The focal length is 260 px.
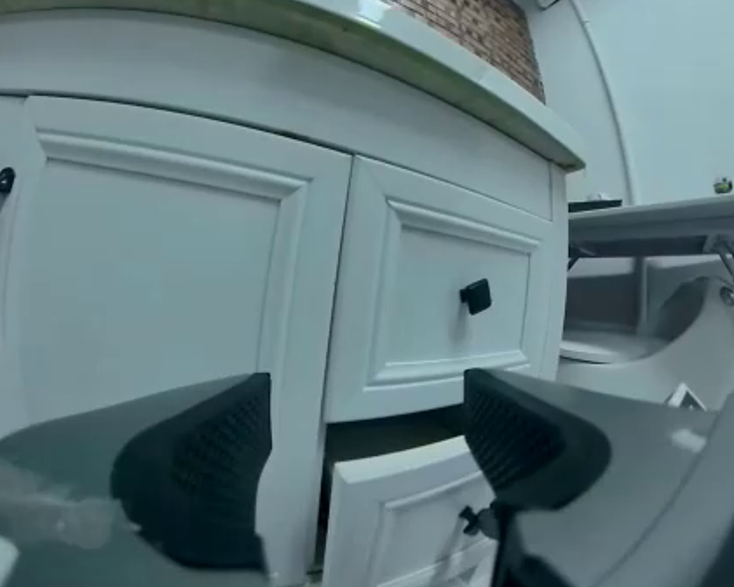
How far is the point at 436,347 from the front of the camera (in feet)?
0.81

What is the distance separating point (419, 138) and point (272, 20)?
166mm

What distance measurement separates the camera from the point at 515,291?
28.4 centimetres

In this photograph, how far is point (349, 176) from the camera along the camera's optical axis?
0.621 ft

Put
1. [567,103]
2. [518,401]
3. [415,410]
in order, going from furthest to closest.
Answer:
1. [567,103]
2. [415,410]
3. [518,401]

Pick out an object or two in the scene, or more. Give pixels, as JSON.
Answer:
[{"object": "open drawer", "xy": [400, 526]}]

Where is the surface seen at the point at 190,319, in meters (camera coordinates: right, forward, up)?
(-0.118, 0.162, -0.022)

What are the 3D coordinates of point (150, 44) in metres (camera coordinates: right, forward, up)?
(-0.172, 0.109, 0.182)

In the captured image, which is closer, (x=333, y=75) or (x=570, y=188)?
(x=333, y=75)

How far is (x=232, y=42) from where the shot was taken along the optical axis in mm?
134

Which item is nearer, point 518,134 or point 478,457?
point 478,457

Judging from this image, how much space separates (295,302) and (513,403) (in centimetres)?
15.2

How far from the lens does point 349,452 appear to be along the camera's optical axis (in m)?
0.23

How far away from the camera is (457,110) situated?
0.742 feet

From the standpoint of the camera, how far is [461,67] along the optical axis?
7.13 inches

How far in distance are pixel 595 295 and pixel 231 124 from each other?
4.135ft

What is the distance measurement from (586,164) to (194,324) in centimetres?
50.3

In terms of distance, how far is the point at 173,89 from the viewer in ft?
0.42
